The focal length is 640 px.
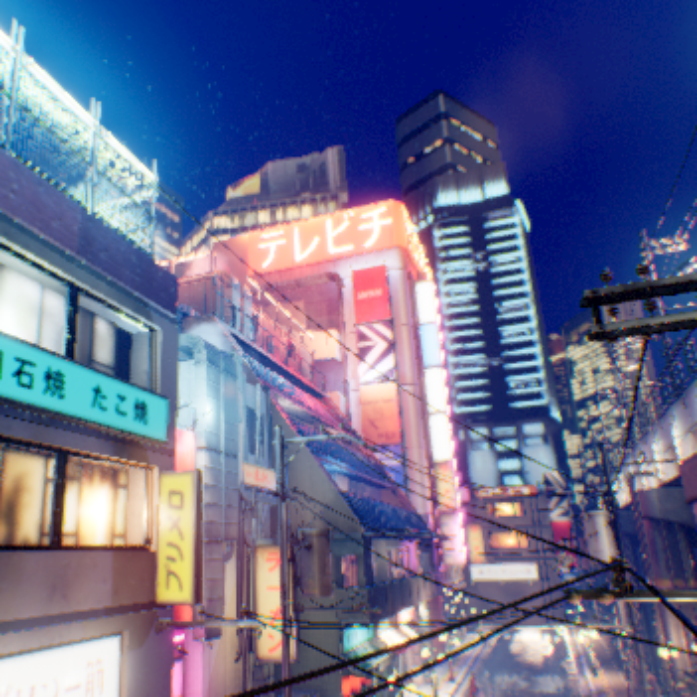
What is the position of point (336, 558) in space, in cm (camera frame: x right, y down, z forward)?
(-60, 799, 2400)

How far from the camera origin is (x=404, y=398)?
152 ft

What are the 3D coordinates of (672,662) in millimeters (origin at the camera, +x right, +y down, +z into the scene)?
(14584, 14538, 31451)

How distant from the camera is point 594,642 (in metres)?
48.3

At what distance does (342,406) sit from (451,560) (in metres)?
12.7

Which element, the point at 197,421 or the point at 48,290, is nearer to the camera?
the point at 48,290

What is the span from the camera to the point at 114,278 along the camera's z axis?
11978 millimetres

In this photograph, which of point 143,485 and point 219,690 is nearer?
point 143,485

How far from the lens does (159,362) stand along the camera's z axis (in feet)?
43.5

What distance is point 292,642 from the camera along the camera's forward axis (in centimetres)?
1886

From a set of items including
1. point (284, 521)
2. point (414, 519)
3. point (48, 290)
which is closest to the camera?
point (48, 290)

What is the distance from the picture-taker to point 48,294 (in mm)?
10920

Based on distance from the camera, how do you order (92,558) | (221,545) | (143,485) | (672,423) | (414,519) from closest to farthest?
(92,558), (143,485), (221,545), (672,423), (414,519)

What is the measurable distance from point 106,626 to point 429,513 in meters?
35.8

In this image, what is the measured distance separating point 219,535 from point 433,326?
33670mm

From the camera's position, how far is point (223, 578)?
1806 cm

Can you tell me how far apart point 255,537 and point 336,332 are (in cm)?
2706

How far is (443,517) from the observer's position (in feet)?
148

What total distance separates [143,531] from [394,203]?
42103mm

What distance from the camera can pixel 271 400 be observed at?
1006 inches

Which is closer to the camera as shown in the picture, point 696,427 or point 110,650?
point 110,650

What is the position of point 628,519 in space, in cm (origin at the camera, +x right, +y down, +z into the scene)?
(2119, 1338, 5267)

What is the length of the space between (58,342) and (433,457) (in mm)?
37841
